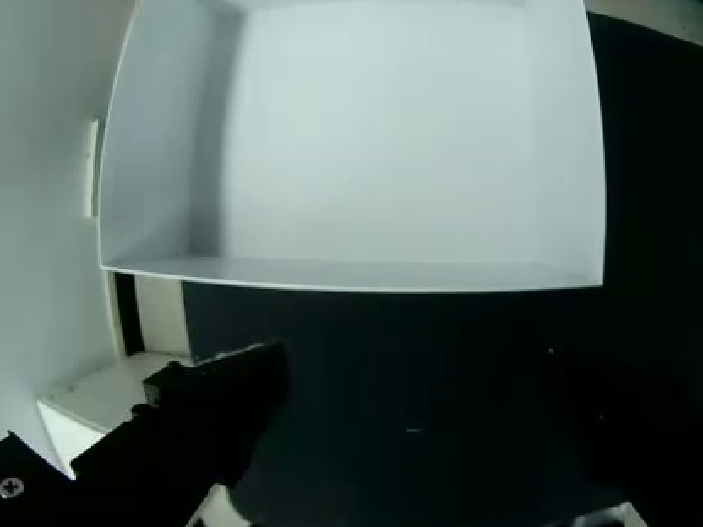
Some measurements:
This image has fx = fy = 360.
1. hey which is further back, the point at 141,252 or the point at 367,374
Tell me briefly.
The more distant is the point at 367,374.
2. How far does the point at 141,252 sit from the point at 629,336? Tell me briefly.
It comes to 52.7 centimetres.
3. What distance is the point at 629,336 from the camera at? Tell me briefly.
The camera is 31.1 centimetres from the point at 629,336.
